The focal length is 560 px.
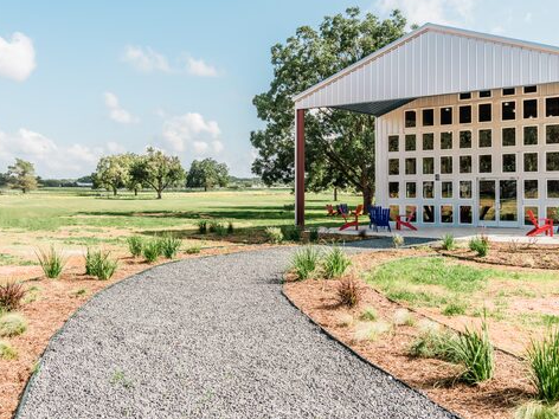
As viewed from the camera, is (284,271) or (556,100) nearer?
(284,271)

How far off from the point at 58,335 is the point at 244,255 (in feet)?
25.7

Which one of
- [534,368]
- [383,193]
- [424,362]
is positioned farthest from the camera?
[383,193]

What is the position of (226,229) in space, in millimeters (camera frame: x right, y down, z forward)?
(-2117, 767, 23026)

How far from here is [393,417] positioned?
470 cm

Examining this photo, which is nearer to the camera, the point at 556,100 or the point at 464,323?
the point at 464,323

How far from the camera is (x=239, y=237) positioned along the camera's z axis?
2030 cm

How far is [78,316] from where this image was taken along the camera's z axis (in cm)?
811

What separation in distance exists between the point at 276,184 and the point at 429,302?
3177 cm

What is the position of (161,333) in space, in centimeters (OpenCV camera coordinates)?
(-149, 156, 730)

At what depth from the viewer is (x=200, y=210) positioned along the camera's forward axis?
45.8 meters

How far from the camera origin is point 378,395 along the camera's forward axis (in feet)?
16.9

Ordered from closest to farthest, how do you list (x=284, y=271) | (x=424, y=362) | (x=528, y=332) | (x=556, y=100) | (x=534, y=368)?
(x=534, y=368), (x=424, y=362), (x=528, y=332), (x=284, y=271), (x=556, y=100)

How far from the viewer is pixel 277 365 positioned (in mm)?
6014

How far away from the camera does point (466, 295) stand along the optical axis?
9.97 metres

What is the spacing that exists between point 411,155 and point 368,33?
44.7 feet

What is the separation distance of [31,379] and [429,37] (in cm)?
1843

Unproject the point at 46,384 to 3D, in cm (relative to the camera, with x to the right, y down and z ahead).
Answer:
(-222, 166, 558)

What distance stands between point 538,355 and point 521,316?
3592mm

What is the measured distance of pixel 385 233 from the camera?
22.0m

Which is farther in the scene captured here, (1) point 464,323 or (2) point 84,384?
(1) point 464,323

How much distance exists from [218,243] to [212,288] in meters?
8.15

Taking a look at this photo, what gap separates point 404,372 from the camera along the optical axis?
5.75 meters
